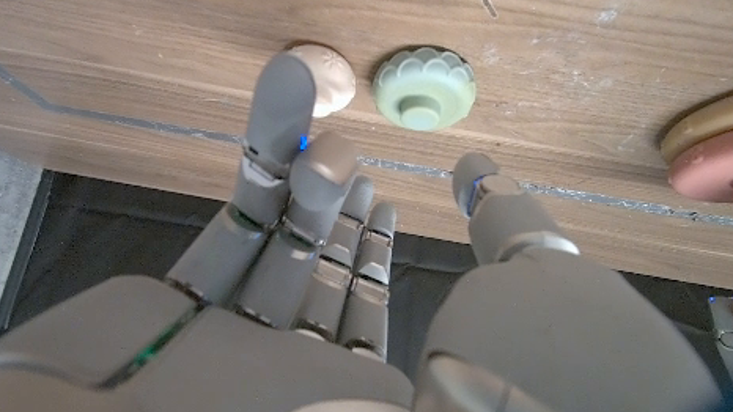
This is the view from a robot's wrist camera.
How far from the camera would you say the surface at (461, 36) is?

Depth: 204mm.

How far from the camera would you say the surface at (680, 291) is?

Depth: 633mm.

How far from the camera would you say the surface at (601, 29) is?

Depth: 189mm.

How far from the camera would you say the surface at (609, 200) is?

Depth: 370mm.

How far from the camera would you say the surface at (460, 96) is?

Depth: 221mm.

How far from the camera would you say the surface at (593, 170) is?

Depth: 317mm.

